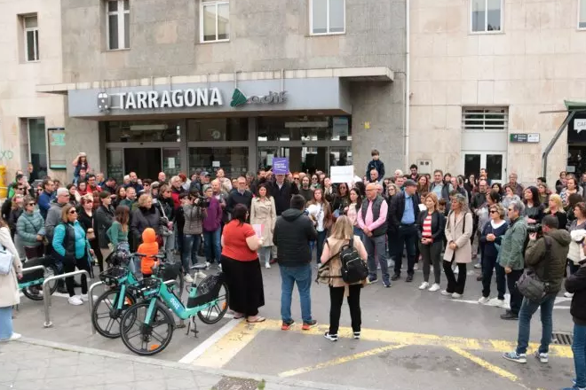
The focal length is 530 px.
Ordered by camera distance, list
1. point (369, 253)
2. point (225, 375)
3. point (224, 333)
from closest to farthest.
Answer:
1. point (225, 375)
2. point (224, 333)
3. point (369, 253)

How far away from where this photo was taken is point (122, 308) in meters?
7.09

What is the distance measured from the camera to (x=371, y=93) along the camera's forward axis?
652 inches

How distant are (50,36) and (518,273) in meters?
19.2

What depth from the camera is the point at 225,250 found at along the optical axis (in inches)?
305

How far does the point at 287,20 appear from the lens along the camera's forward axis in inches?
668

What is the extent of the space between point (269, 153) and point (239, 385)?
1313 centimetres

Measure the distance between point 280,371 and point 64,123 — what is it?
1733 centimetres

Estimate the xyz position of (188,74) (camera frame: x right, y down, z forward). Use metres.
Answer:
(-3.53, -4.10, 18.10)

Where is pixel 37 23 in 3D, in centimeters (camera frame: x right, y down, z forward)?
(-996, -670, 2084)

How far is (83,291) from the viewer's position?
9.31 metres

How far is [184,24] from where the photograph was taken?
18.1m

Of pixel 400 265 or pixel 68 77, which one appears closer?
pixel 400 265

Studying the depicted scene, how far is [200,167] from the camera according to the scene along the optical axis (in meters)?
19.5

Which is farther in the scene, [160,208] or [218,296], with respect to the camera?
[160,208]

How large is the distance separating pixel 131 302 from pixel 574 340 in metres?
5.32

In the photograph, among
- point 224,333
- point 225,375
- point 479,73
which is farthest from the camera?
point 479,73

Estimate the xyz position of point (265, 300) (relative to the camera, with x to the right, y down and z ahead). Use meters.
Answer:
(-0.47, 1.77, 8.88)

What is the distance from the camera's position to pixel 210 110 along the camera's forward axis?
16.6m

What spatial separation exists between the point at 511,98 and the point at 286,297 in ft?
37.9

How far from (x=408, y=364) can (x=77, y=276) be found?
656 cm

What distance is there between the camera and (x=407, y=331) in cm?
749
